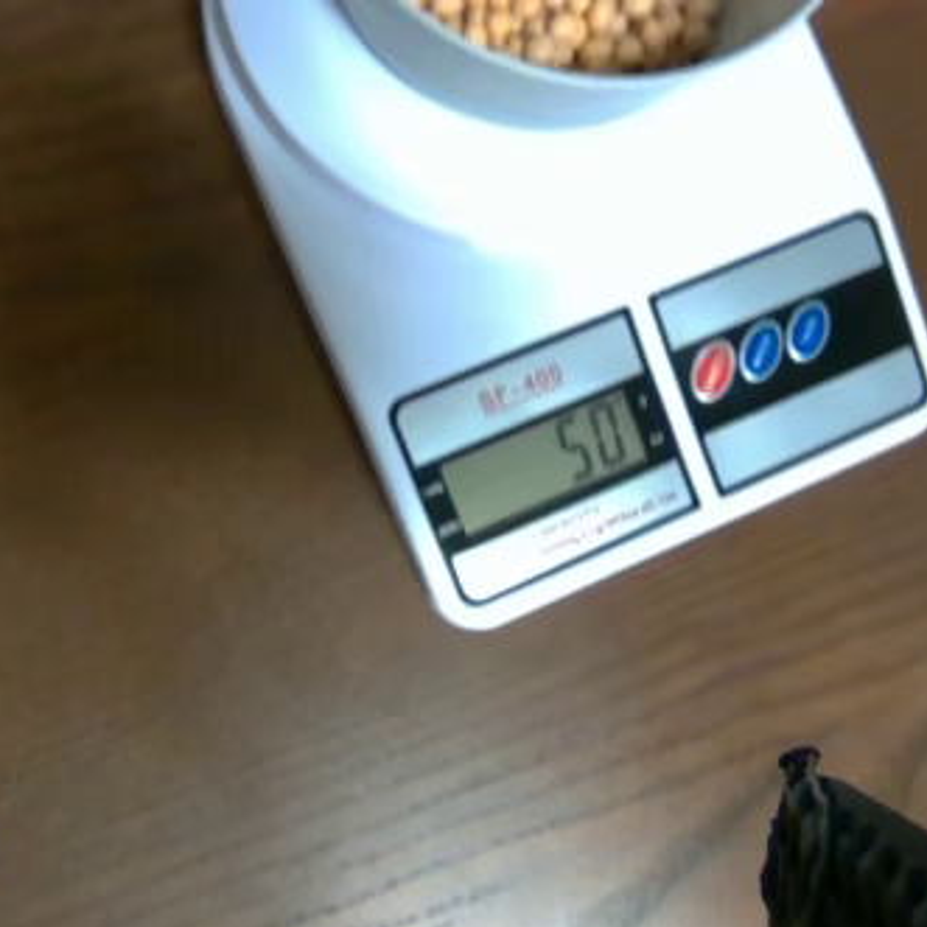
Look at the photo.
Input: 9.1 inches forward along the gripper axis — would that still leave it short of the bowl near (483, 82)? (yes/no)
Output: No.
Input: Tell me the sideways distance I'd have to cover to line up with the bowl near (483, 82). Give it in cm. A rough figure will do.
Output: Right by 2 centimetres.
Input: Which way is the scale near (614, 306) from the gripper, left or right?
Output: Right.
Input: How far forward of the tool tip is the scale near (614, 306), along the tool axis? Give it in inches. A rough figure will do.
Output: 6 inches.
